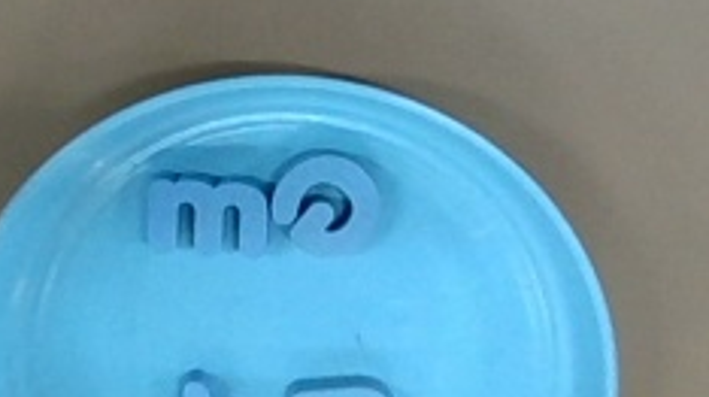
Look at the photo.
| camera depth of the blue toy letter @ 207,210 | 0.347 meters. |
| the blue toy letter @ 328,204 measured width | 0.033 meters. |
